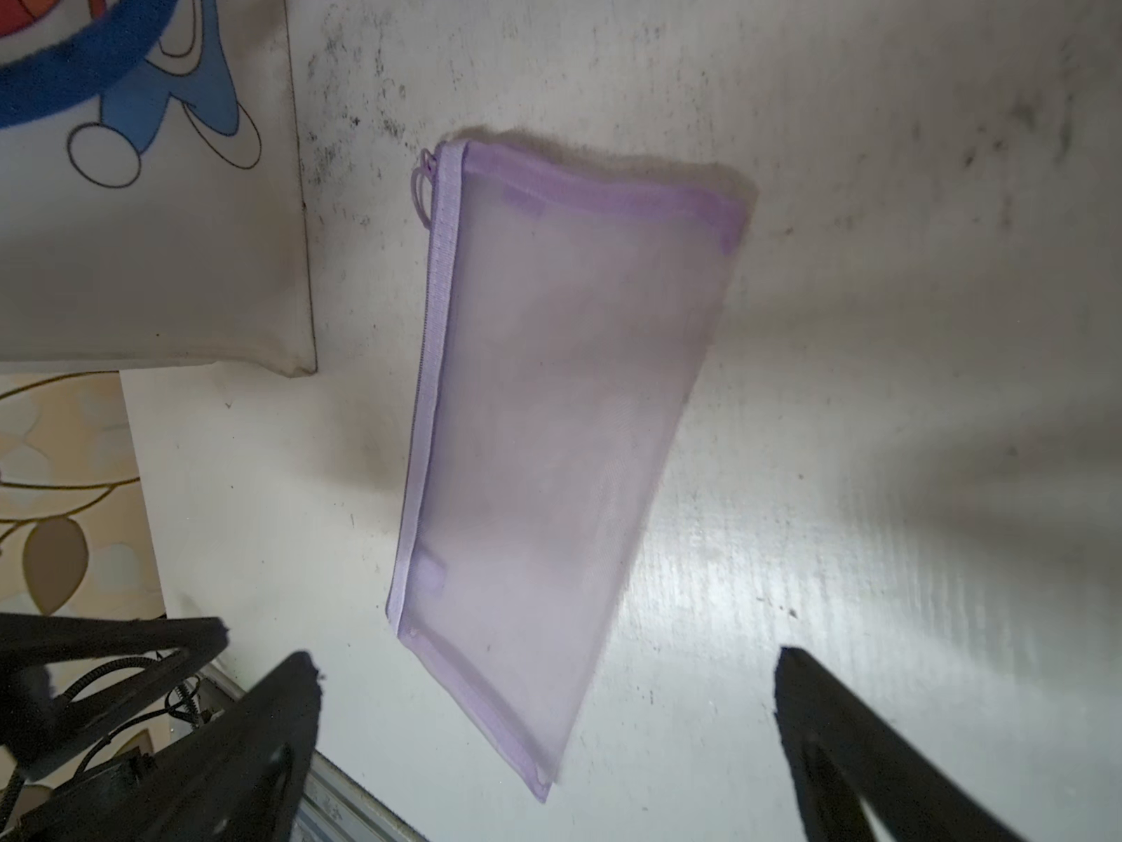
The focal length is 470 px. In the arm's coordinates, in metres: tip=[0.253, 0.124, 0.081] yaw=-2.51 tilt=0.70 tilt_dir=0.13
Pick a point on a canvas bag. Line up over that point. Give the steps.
Canvas bag: pixel (71, 278)
Going straight down, the gripper lands at: (675, 550)
Error right in the image ≈ -0.240 m
Error up in the image ≈ 0.087 m
Image right, in the arm's axes = (cos(yaw), sin(yaw)) = (cos(-2.51), sin(-2.51)) = (-0.807, -0.590)
Image up, in the arm's axes = (-sin(yaw), cos(yaw)) = (0.590, -0.807)
Move = error right × image right + error up × image up = -0.240 × (-0.807, -0.590) + 0.087 × (0.590, -0.807) = (0.245, 0.071) m
Goal = tip + move = (0.253, 0.124) + (0.245, 0.071) = (0.498, 0.195) m
Length of the move = √(0.245² + 0.071²) = 0.255 m
Already lined up (within 0.02 m)? 0.255 ≥ 0.02, so no
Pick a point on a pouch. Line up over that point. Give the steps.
Pouch: pixel (545, 437)
Going straight down, the gripper lands at: (675, 550)
Error right in the image ≈ -0.050 m
Error up in the image ≈ 0.029 m
Image right, in the arm's axes = (cos(yaw), sin(yaw)) = (cos(-2.51), sin(-2.51)) = (-0.807, -0.590)
Image up, in the arm's axes = (-sin(yaw), cos(yaw)) = (0.590, -0.807)
Move = error right × image right + error up × image up = -0.050 × (-0.807, -0.590) + 0.029 × (0.590, -0.807) = (0.057, 0.006) m
Goal = tip + move = (0.253, 0.124) + (0.057, 0.006) = (0.310, 0.130) m
Length of the move = √(0.057² + 0.006²) = 0.057 m
Already lined up (within 0.02 m)? 0.057 ≥ 0.02, so no
